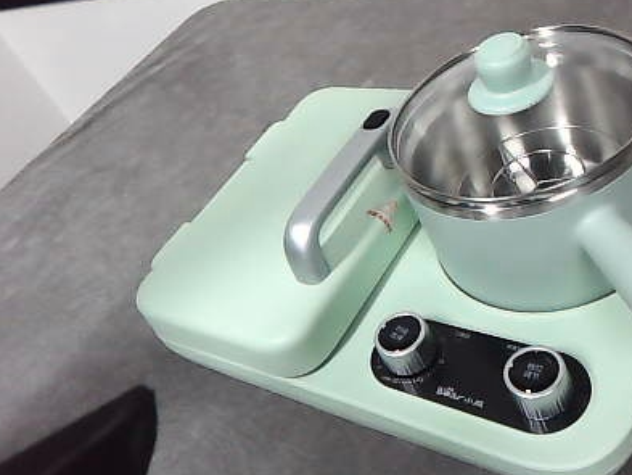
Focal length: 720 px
| the point at (446,366) z-depth | 412 millimetres. |
| depth of the point at (365,366) | 440 millimetres. |
| the point at (473,359) vs the point at (238,372) farther | The point at (238,372). |
| the point at (116,58) depth from viewpoint | 1398 millimetres. |
| straight-line distance the point at (116,58) to the point at (446,366) | 1154 millimetres. |
| camera depth of the point at (49,110) | 1658 millimetres. |
| depth of the point at (296,70) | 866 millimetres. |
| dist the point at (473,359) to the point at (238,372) | 169 millimetres. |
